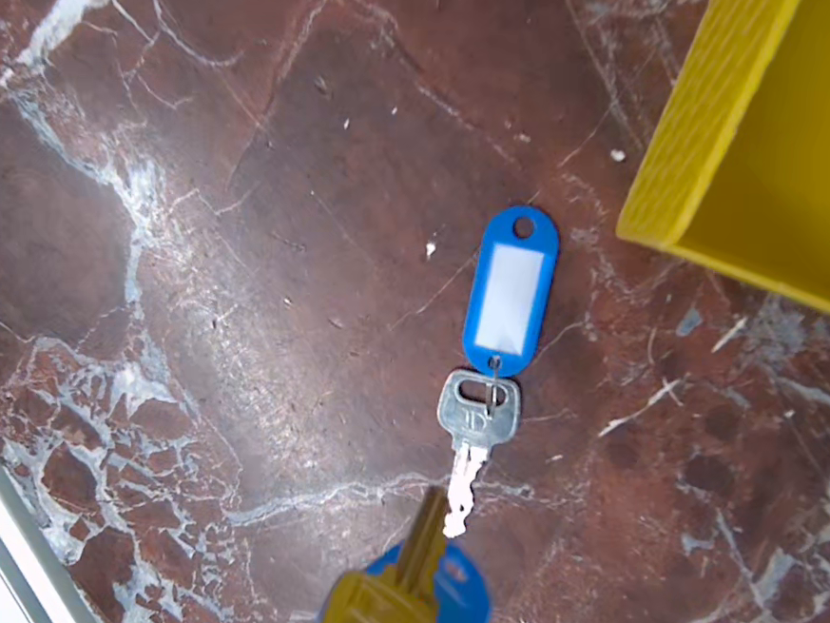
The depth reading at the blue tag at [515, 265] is 192 millimetres.
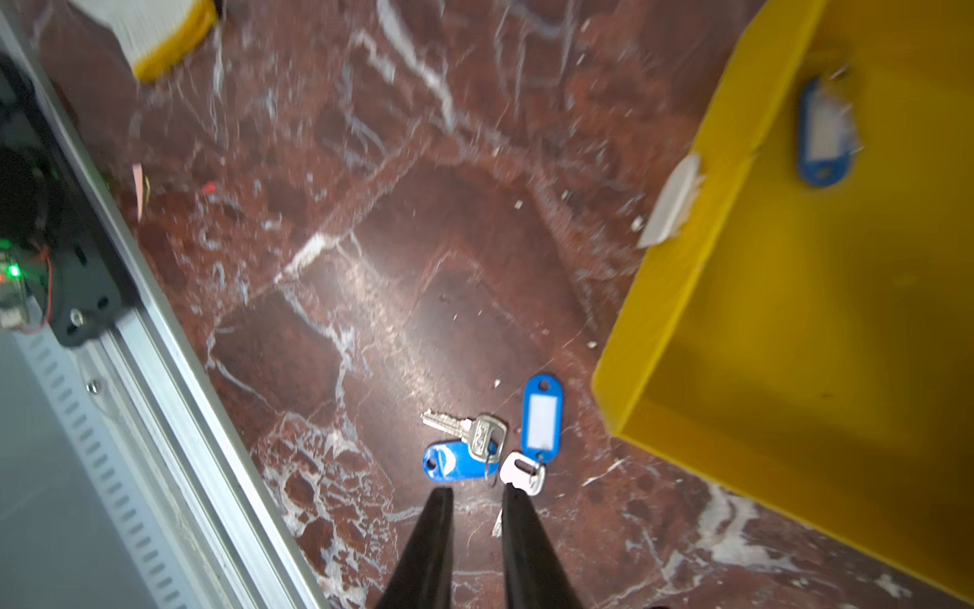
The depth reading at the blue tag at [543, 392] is 199 millimetres.
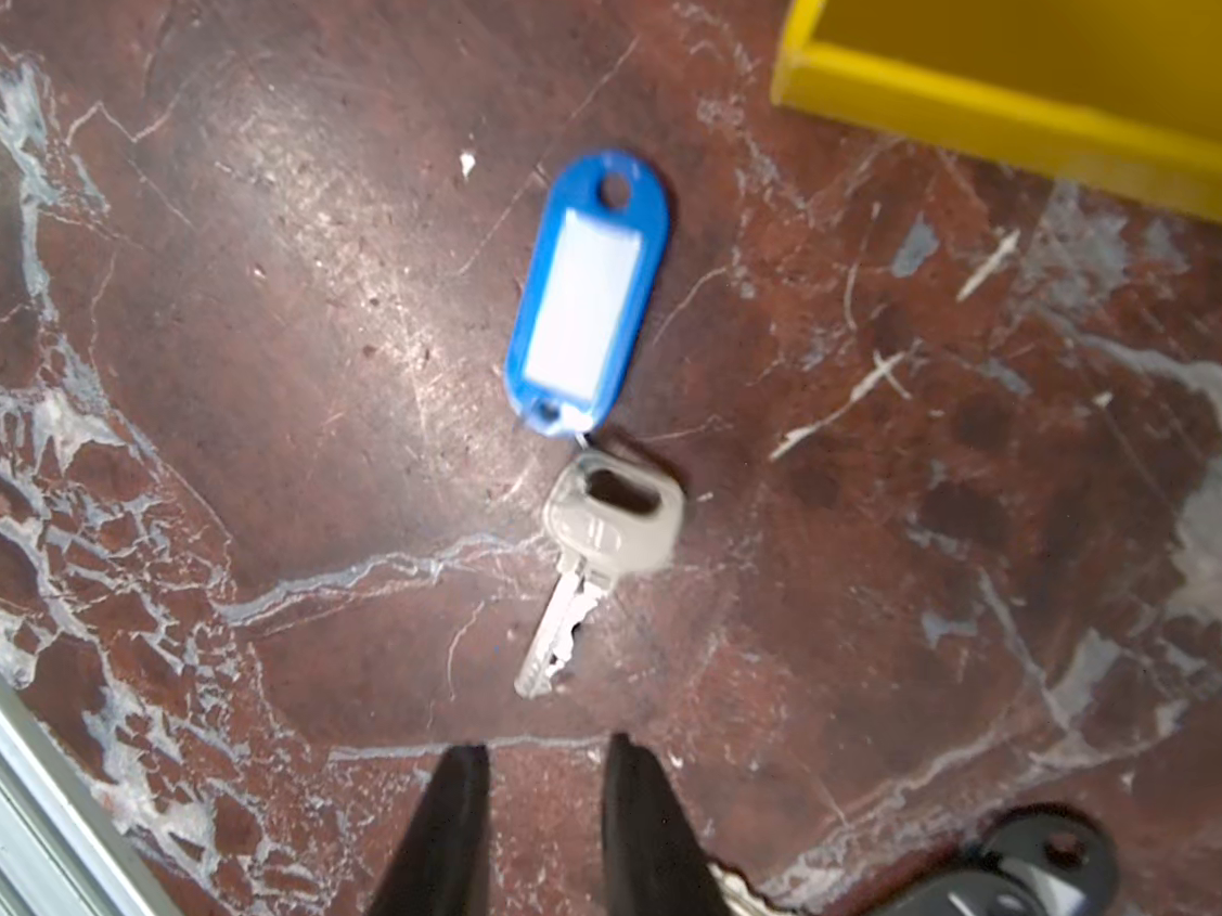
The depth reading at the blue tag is 129 millimetres.
